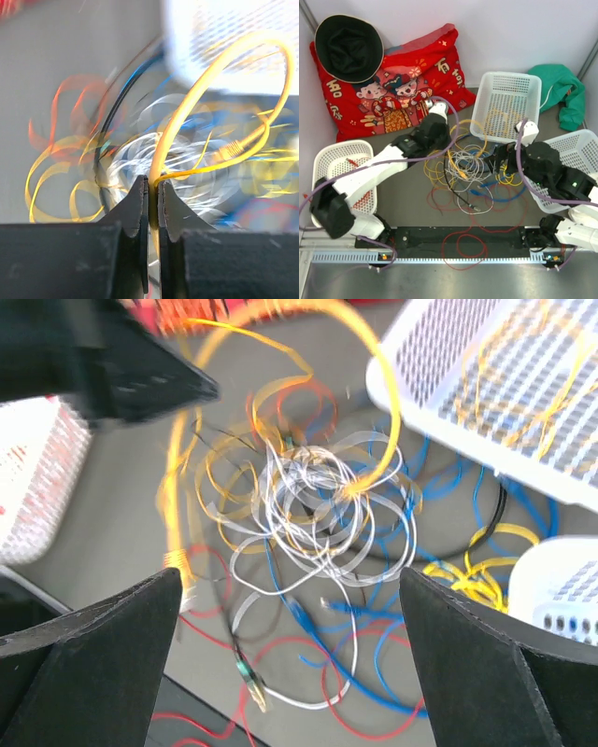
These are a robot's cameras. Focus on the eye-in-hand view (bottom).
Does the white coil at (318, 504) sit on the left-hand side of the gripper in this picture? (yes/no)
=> no
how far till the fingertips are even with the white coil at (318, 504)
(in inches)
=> 8.3 in
